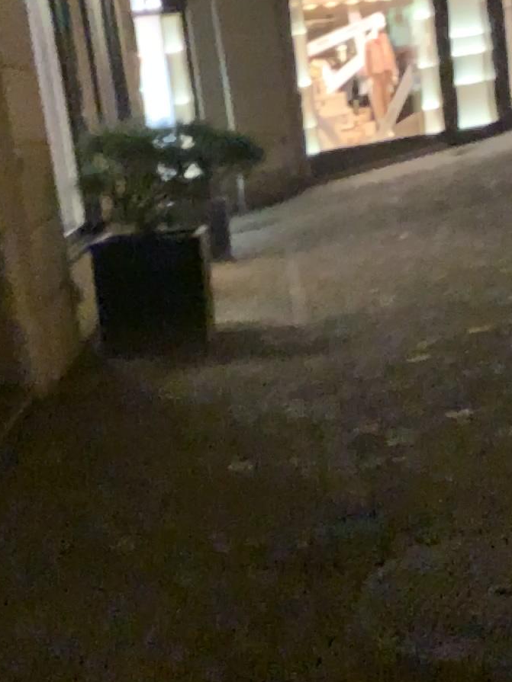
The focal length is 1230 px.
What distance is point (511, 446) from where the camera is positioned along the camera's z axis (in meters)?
3.83

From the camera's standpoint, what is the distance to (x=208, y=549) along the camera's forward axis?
132 inches

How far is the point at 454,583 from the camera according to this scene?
2.95 metres

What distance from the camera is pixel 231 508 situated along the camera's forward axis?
12.0ft

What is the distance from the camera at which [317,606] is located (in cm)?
293

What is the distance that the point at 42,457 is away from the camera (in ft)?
14.4

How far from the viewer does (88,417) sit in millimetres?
4905
